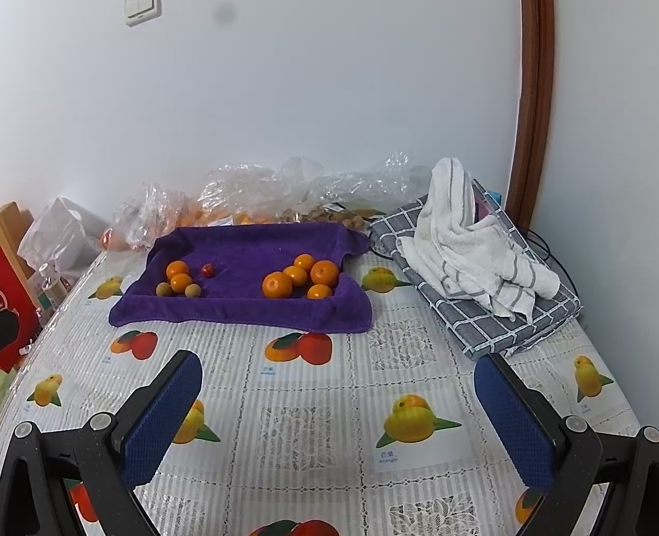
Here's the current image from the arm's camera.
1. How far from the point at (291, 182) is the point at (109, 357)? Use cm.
~44.2cm
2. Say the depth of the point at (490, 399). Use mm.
It's 96mm away.
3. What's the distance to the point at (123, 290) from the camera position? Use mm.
About 495mm from the camera.
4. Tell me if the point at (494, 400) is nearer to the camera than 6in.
yes
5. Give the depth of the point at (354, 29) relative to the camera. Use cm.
That's 47.3cm.
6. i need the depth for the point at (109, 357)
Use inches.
Looks like 14.6in.
